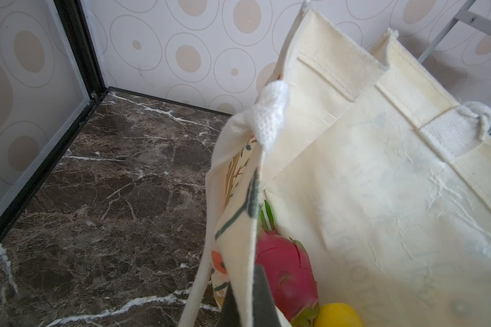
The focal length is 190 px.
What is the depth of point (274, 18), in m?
0.401
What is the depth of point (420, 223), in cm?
20.6
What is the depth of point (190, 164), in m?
0.396
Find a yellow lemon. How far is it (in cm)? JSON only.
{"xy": [338, 322], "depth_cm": 22.1}
